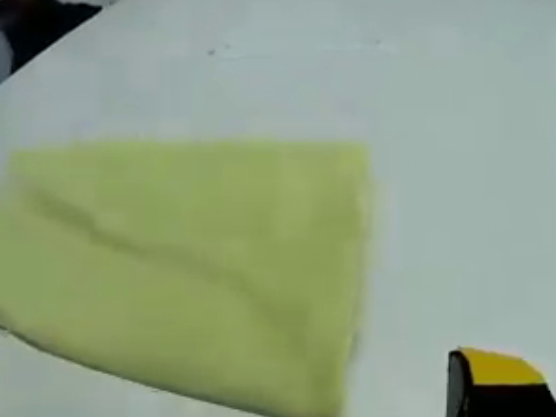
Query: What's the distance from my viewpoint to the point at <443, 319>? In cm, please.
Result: approximately 21 cm
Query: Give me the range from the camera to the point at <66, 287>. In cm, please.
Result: approximately 26 cm
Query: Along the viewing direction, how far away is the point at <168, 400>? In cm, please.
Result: approximately 19 cm
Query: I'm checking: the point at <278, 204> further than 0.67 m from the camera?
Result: no
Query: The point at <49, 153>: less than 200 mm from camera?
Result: no
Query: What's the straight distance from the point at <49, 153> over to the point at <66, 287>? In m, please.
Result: approximately 0.21 m
